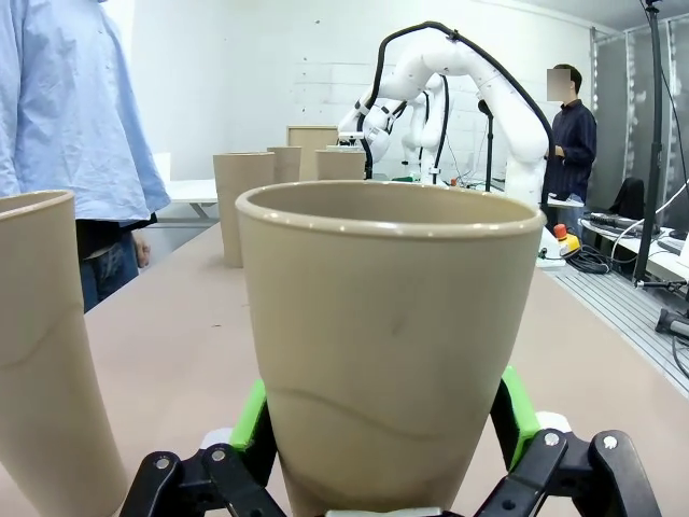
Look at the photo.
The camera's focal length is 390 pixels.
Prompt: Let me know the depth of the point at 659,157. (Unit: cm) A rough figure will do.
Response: 55 cm

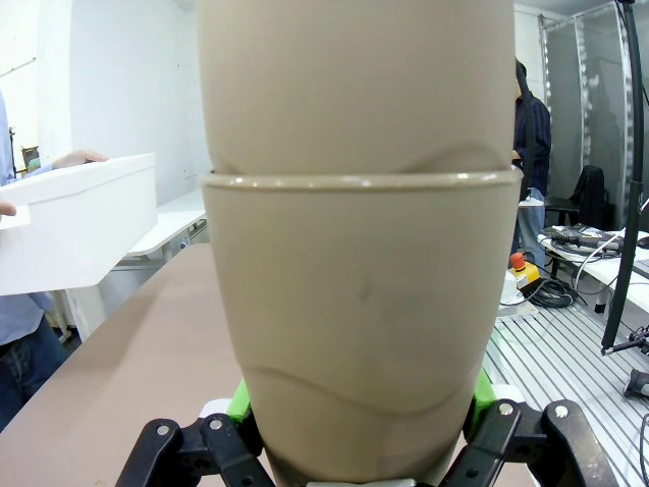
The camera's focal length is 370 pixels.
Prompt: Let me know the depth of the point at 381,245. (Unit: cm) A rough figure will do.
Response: 6 cm

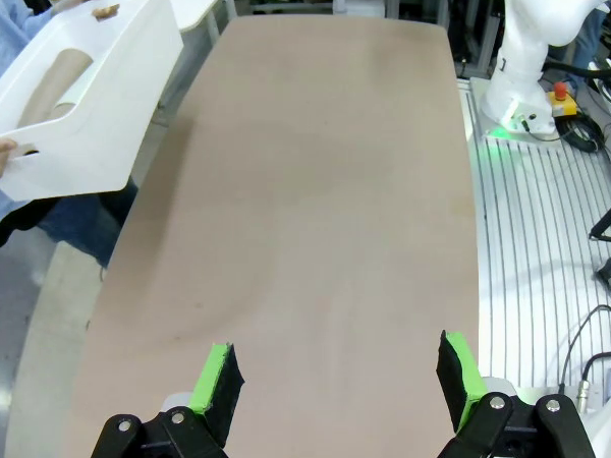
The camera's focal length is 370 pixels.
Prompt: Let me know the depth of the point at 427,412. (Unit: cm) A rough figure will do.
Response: 43 cm

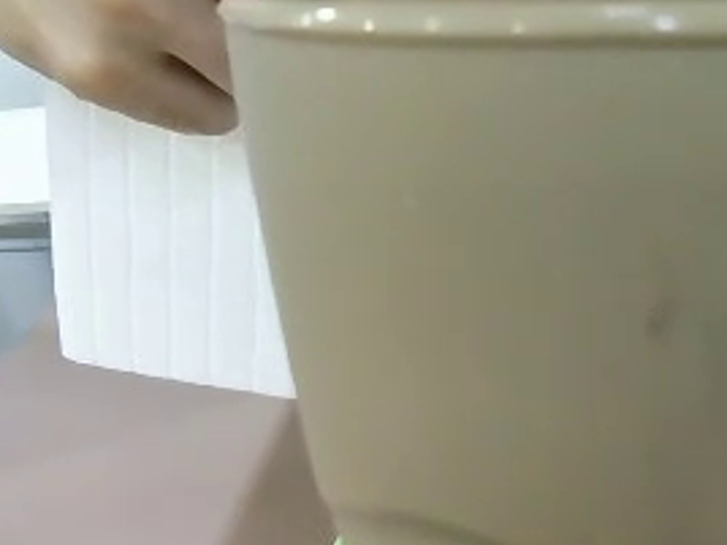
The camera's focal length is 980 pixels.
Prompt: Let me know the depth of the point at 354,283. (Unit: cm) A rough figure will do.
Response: 7 cm

